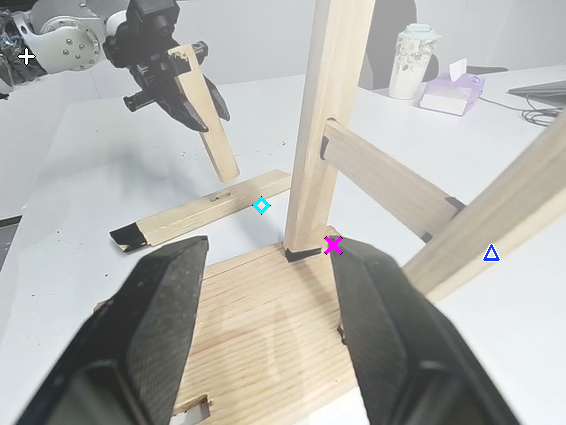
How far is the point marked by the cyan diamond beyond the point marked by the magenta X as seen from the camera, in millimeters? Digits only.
246
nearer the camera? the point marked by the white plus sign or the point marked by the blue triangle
point marked by the blue triangle
